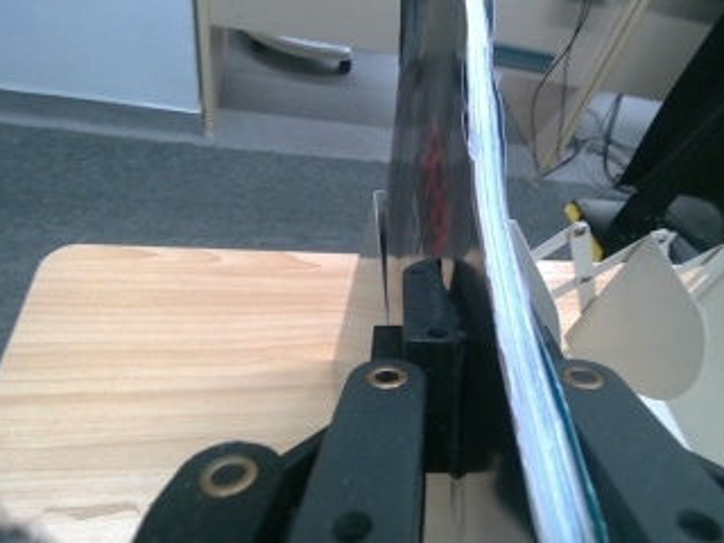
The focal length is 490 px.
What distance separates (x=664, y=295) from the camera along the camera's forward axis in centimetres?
31.2

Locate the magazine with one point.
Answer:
(455, 170)

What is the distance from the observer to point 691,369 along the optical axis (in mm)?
290

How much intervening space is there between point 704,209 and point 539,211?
0.53 m

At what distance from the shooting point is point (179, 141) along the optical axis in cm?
150.5

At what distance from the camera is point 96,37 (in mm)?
1324

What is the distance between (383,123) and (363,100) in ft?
0.48

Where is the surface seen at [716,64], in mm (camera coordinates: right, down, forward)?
(944, -553, 1220)

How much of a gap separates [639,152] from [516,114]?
55.8 centimetres

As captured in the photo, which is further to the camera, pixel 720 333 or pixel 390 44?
pixel 390 44

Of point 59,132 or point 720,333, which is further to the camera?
point 59,132

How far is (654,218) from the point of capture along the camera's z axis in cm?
151.7

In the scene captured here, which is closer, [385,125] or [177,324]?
[177,324]

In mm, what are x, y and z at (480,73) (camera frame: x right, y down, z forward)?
(22, -36, 87)

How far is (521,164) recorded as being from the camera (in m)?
1.76

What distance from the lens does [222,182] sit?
4.669 feet

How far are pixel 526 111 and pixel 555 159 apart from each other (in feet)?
0.77

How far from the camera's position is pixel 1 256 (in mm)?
1157
